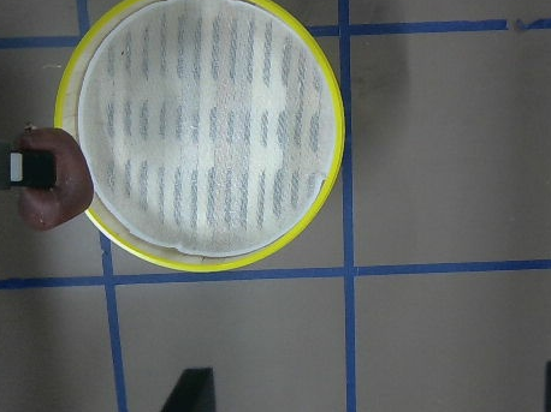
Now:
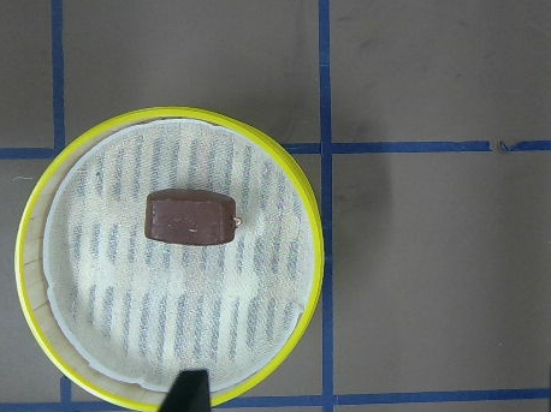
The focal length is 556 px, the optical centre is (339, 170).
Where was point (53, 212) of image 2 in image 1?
[85, 89]
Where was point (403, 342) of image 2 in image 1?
[420, 218]
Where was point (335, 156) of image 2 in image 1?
[353, 38]
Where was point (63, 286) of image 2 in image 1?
[100, 161]
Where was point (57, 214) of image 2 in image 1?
[89, 92]
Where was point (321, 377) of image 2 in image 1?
[343, 251]
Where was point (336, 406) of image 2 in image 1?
[356, 277]
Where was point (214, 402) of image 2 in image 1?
[246, 262]
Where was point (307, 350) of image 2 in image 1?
[328, 225]
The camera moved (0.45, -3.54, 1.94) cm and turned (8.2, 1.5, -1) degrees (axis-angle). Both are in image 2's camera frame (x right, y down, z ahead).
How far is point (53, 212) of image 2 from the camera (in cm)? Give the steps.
Same point in image 1: (85, 89)
Lens distortion: small
Corrected for the turn = (85, 89) rotated by (-8.2, -1.5, 1) degrees = (71, 164)
Parallax in y = 164 - 212 = -48 px
Pixels from centre = 164 - 170 = -6 px
Depth = (focal length × move down - pixels from centre × move ahead) / parallax = (556 × (-3.54) - (-6) × 1.94) / (-48) = (-1968.24 - (-11.64)) / (-48) = -1956.6 / (-48) = 40.8 cm
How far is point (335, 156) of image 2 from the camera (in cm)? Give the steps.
Same point in image 1: (353, 38)
Lens distortion: small
Corrected for the turn = (353, 38) rotated by (-8.2, -1.5, 1) degrees = (340, 120)
Parallax in y = 120 - 156 = -36 px
Pixels from centre = 120 - 170 = -50 px
Depth = (focal length × move down - pixels from centre × move ahead) / parallax = (556 × (-3.54) - (-50) × 1.94) / (-36) = (-1968.24 - (-97)) / (-36) = -1871.24 / (-36) = 52.0 cm
